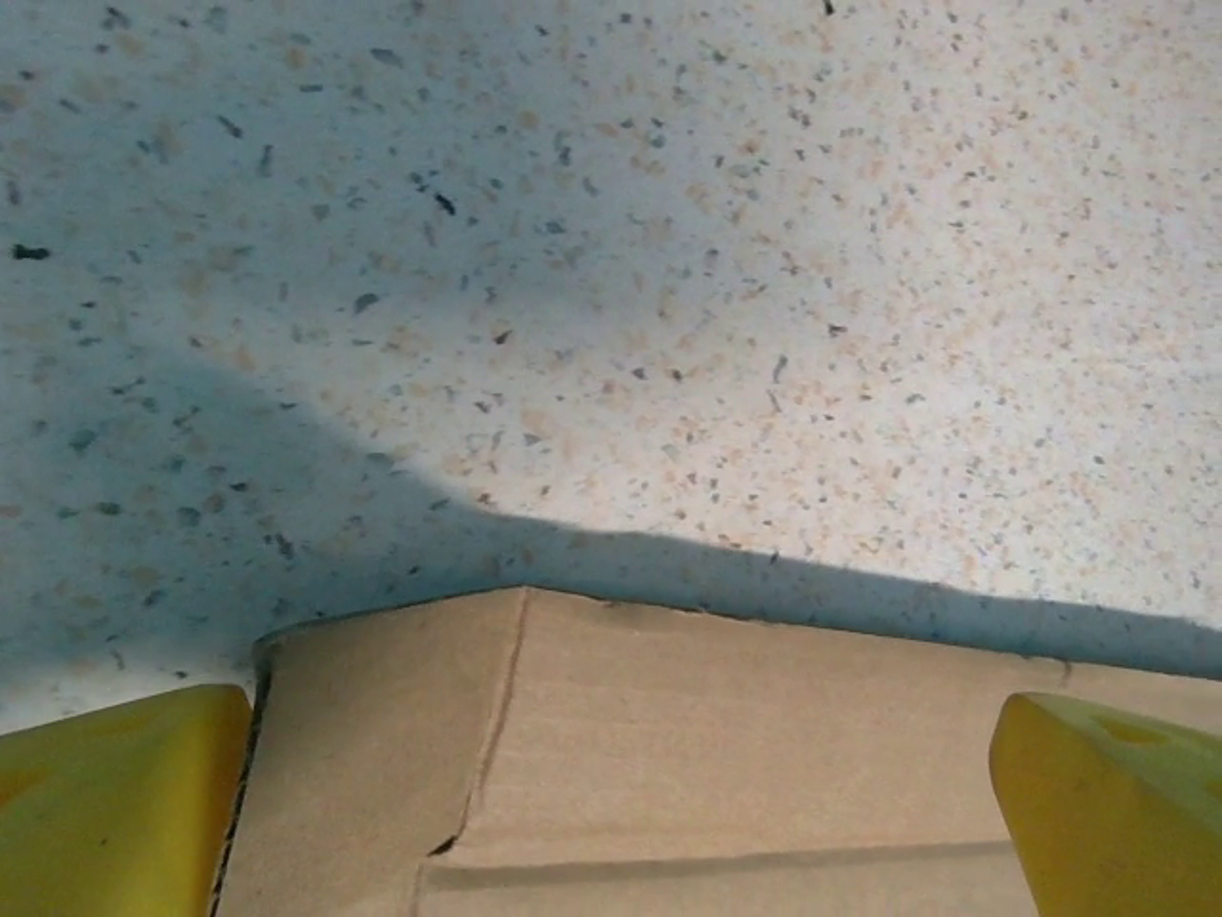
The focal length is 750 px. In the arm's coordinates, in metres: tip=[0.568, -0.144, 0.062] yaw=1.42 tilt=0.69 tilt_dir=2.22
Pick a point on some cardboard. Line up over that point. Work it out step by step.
Cardboard: at (510, 749)
Where the gripper would land: (515, 662)
Error right in the picture ≈ -0.001 m
Error up in the picture ≈ -0.015 m
Picture right, in the arm's axes = (cos(yaw), sin(yaw)) = (cos(1.42), sin(1.42)) = (0.150, 0.989)
Picture up, in the arm's axes = (-sin(yaw), cos(yaw)) = (-0.989, 0.150)
Move = error right × picture right + error up × picture up = -0.001 × (0.150, 0.989) + (-0.015) × (-0.989, 0.150) = (0.015, -0.003) m
Goal = tip + move = (0.568, -0.144) + (0.015, -0.003) = (0.583, -0.147) m
Length of the move = √(0.015² + (-0.003)²) = 0.015 m
Lined up already (within 0.02 m)? 0.015 < 0.02, so yes
